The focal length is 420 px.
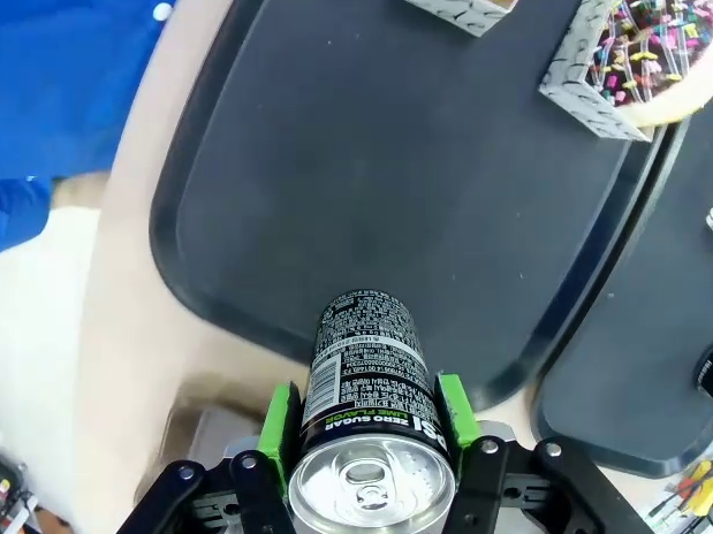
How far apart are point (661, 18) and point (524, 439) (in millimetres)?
295

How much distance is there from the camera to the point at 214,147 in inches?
8.85

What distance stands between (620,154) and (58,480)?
6.924ft

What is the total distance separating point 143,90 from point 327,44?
0.115 meters

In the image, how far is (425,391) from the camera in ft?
0.428

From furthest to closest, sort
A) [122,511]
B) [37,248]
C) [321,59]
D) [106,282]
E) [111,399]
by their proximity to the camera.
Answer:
[37,248], [122,511], [111,399], [106,282], [321,59]

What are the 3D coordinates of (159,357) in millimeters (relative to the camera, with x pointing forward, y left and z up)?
(271, 141, -64)

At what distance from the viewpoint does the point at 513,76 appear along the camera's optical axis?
0.210 m

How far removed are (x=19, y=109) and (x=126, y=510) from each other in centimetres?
38.2

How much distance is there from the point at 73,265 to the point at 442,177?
117.4 centimetres

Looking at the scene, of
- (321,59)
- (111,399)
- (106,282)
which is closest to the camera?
(321,59)

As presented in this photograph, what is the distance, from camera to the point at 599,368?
10.55 inches

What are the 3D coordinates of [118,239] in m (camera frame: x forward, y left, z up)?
(0.245, 0.157, 0.019)

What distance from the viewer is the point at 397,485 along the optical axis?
10.5cm

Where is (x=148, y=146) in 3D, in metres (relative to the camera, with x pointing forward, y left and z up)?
(0.226, 0.127, 0.074)

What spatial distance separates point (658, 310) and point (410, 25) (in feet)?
0.852

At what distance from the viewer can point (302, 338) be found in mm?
261

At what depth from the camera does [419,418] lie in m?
0.112

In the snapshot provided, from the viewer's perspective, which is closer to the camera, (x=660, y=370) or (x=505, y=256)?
(x=505, y=256)

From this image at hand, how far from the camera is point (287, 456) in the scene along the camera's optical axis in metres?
0.110

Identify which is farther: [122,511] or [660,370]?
[122,511]

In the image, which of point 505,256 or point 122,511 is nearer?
point 505,256

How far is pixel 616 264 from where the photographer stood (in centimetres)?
24.1
